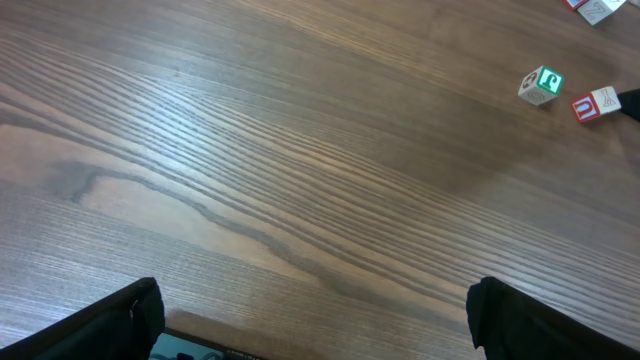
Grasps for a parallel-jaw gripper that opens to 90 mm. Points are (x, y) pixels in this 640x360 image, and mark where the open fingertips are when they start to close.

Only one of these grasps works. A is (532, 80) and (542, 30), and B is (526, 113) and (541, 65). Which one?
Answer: B

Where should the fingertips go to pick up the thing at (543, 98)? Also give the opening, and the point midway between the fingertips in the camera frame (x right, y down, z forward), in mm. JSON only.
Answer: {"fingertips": [[527, 114], [539, 63]], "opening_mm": 73, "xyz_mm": [262, -114, 398]}

